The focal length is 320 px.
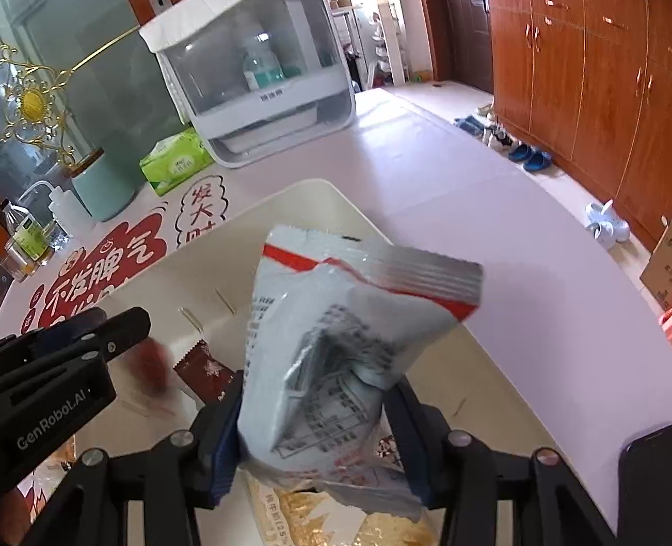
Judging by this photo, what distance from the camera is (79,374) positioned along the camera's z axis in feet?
0.241

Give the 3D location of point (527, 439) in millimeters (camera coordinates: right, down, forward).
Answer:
(88, 72, 108)

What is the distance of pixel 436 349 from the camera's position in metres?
0.170

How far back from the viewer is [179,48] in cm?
31.1

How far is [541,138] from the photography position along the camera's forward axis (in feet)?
4.808

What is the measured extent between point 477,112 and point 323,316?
2.495 meters

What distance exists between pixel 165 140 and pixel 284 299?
0.561 metres

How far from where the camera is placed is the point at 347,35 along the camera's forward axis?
2362 mm

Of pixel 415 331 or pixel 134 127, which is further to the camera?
pixel 134 127

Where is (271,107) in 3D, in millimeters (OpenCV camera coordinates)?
(-91, -244, 409)

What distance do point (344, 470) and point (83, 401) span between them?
0.089 meters

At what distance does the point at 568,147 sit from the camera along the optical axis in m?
1.297

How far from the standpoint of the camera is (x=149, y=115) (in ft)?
1.733

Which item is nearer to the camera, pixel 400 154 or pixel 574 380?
pixel 574 380

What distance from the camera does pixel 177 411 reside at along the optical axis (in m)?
0.228

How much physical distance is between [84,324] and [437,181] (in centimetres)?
36.9

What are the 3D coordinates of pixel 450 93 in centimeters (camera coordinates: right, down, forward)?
(102.6, -160.2, 234.9)

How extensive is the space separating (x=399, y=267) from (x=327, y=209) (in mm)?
175

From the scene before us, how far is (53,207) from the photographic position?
45.6 centimetres

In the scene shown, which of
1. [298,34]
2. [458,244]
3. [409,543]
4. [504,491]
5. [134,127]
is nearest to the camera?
[504,491]

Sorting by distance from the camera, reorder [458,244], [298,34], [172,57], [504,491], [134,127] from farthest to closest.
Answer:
[134,127] → [298,34] → [172,57] → [458,244] → [504,491]

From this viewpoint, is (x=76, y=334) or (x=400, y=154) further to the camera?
(x=400, y=154)

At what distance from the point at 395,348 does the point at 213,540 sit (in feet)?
0.702
